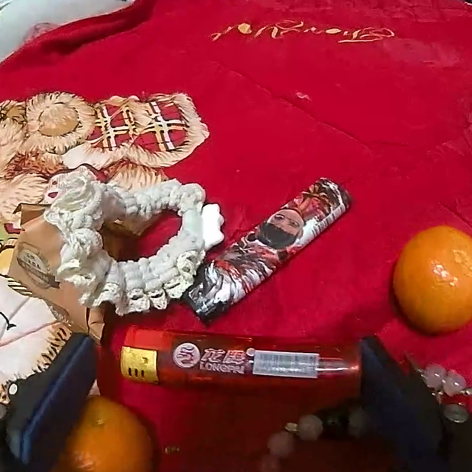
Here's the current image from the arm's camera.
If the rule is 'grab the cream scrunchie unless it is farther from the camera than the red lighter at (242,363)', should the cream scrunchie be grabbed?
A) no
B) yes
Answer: A)
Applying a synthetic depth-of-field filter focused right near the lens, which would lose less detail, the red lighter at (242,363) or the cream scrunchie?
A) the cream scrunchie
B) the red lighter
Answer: B)
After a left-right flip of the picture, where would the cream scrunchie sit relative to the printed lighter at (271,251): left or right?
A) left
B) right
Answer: B)
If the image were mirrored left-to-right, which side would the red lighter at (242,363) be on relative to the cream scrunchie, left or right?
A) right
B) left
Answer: B)
